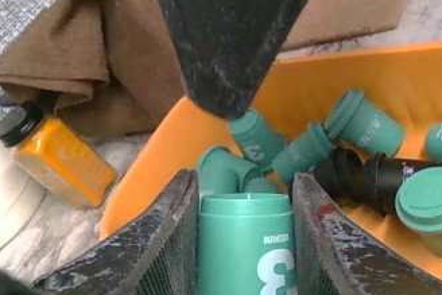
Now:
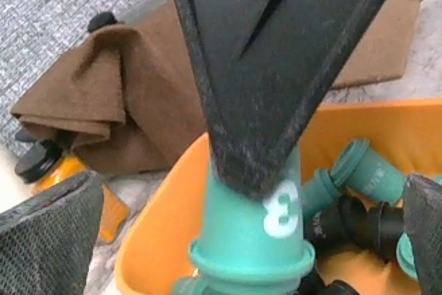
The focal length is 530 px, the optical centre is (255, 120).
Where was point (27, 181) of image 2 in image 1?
[8, 144]
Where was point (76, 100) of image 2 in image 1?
[55, 58]
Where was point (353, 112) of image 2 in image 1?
[346, 61]
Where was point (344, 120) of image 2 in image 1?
[336, 70]
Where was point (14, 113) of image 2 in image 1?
out of view
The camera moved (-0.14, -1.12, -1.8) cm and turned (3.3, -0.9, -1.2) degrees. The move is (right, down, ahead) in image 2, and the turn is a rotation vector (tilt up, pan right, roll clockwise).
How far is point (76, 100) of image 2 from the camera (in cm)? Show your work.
Match in image 1: (55, 58)
Lens distortion: small
Without the rotation = (55, 58) rotated by (-3.3, 0.9, 1.2) degrees = (66, 85)
Shift in y = 85 - 100 = -15 px
Pixels from centre = 85 - 120 = -35 px
Depth = (focal length * move down - pixels from centre * move ahead) / shift = (530 * (-1.12) - (-35) * (-1.8)) / (-15) = (-593.6 - 63) / (-15) = -656.6 / (-15) = 43.8 cm
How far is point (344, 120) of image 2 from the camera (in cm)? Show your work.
Match in image 1: (336, 70)
Lens distortion: small
Without the rotation = (336, 70) rotated by (-3.3, 0.9, 1.2) degrees = (345, 102)
Shift in y = 102 - 120 = -18 px
Pixels from centre = 102 - 120 = -18 px
Depth = (focal length * move down - pixels from centre * move ahead) / shift = (530 * (-1.12) - (-18) * (-1.8)) / (-18) = (-593.6 - 32.4) / (-18) = -626 / (-18) = 34.8 cm
